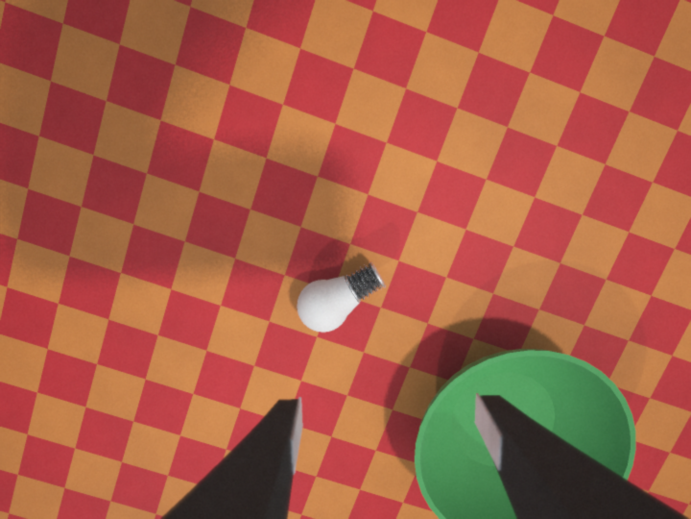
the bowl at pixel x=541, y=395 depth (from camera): 27 centimetres.
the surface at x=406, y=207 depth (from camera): 25 centimetres.
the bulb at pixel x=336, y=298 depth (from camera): 23 centimetres.
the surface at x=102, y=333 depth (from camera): 26 centimetres.
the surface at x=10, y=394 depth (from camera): 27 centimetres.
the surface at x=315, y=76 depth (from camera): 24 centimetres.
